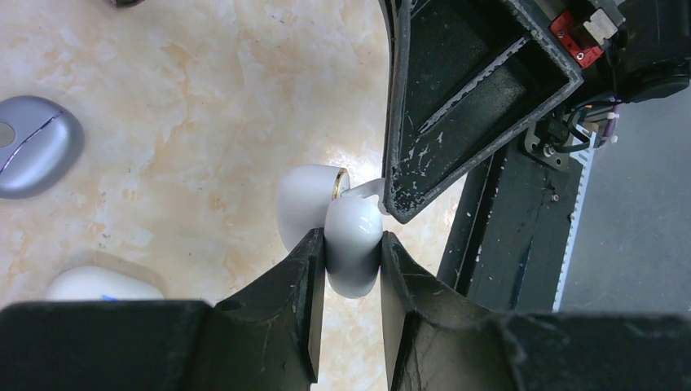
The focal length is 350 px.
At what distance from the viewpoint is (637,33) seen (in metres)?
0.293

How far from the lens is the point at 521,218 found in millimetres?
379

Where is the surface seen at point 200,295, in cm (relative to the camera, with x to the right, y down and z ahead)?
(-11.0, 7.3, 25.6)

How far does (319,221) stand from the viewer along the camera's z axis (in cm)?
14.3

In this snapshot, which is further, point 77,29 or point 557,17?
point 77,29

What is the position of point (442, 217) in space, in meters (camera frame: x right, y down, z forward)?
(0.089, 0.021, 0.344)

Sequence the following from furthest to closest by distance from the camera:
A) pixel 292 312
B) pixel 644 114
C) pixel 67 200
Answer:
pixel 644 114 > pixel 67 200 > pixel 292 312

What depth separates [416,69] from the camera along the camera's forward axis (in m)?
0.130

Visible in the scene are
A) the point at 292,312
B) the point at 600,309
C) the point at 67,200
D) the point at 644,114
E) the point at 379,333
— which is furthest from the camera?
the point at 644,114

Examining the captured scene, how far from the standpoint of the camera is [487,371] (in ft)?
0.120

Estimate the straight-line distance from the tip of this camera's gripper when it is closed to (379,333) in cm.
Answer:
19.2

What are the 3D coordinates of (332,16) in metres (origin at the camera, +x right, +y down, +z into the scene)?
(-0.016, -0.158, 0.310)

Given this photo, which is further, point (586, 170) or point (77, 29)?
point (586, 170)

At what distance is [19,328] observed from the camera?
33 millimetres

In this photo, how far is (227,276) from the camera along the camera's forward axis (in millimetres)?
264

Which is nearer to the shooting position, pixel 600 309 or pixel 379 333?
pixel 379 333

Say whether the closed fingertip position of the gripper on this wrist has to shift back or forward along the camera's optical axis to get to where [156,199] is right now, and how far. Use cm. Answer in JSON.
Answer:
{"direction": "forward", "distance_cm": 9.9}

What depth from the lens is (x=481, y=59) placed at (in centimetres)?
12.9

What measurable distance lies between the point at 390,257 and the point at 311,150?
198 mm

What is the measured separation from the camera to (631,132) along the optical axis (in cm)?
46.4

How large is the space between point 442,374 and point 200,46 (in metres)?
0.285

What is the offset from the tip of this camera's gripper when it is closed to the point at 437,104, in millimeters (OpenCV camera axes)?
(33, -54, -16)

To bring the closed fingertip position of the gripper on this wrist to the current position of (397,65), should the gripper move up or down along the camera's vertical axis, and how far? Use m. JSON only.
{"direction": "up", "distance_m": 0.066}

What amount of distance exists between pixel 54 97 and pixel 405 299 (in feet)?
0.888

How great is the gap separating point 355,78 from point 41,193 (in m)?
0.246

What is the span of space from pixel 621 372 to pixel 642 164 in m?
0.576

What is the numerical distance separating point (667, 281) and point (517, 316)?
0.614m
